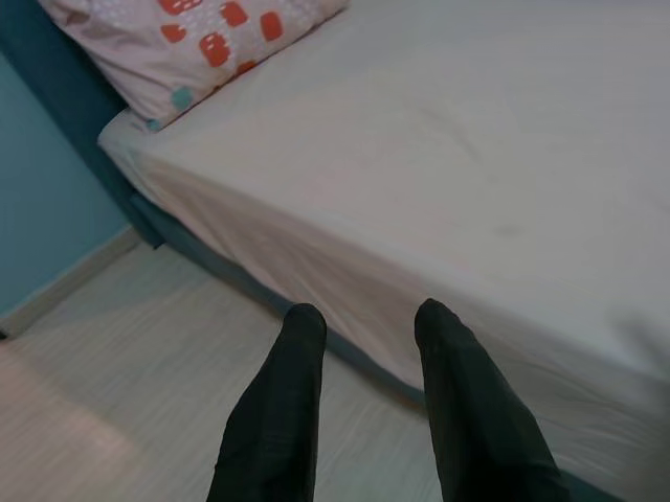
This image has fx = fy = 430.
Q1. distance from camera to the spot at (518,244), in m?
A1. approx. 0.480 metres

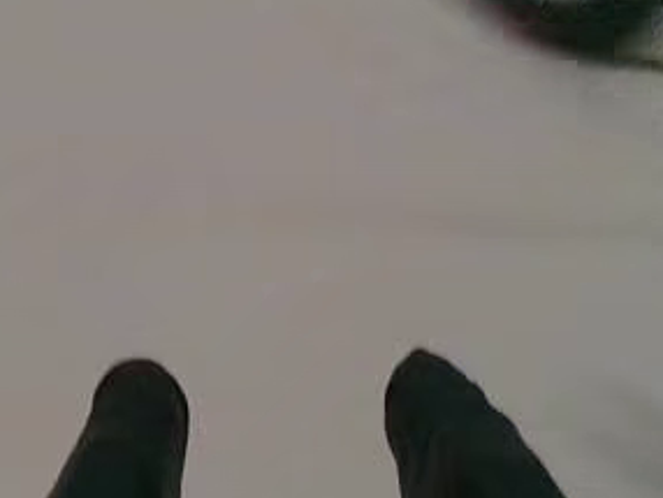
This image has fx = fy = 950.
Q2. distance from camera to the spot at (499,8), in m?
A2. approx. 0.586 metres

